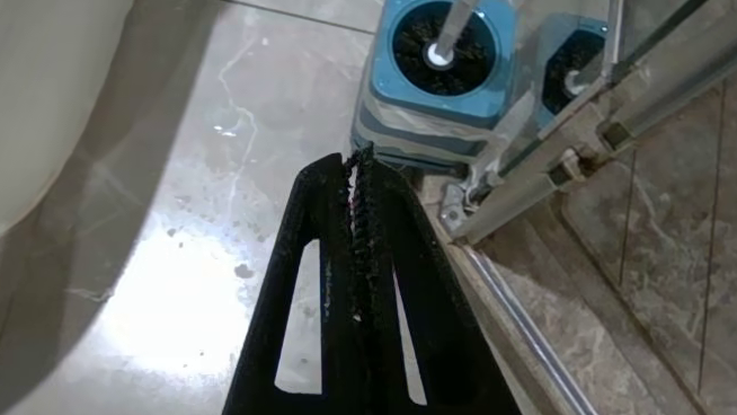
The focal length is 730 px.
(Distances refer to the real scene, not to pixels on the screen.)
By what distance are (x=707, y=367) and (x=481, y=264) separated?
204mm

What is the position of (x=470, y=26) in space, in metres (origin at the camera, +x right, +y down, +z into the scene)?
(0.071, -0.132, 0.547)

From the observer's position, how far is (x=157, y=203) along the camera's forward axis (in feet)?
2.059

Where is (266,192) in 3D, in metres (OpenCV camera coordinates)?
(-0.094, -0.014, 0.648)

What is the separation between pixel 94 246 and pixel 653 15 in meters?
0.466

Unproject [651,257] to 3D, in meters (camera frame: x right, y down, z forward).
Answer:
(0.237, 0.043, 0.654)

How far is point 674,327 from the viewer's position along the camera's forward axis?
0.639m

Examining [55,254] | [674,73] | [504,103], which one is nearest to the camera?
[674,73]

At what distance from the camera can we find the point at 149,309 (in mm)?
603

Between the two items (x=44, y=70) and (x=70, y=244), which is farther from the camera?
(x=70, y=244)

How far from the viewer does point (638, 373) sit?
1.995ft

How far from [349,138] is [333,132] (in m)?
0.017

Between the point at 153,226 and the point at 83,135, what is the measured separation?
0.105 m

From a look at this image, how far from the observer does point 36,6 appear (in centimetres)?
46.2

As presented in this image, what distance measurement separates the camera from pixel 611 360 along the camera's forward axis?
60.2 centimetres

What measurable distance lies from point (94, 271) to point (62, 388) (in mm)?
101

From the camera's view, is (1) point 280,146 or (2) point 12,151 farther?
(1) point 280,146

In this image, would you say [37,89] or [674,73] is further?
[37,89]

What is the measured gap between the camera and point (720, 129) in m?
0.710

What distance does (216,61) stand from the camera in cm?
67.1

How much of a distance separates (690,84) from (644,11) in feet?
0.200

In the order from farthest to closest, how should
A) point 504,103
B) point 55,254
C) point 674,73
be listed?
point 55,254 → point 504,103 → point 674,73

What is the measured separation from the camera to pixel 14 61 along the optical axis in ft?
1.532
